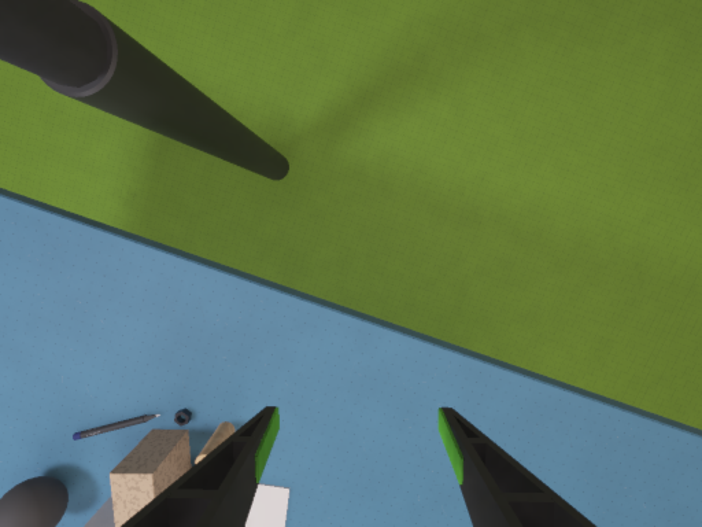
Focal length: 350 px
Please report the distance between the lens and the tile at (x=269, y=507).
42.2 cm.
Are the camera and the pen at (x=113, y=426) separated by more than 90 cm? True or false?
False.
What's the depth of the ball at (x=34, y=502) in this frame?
37.9 cm.
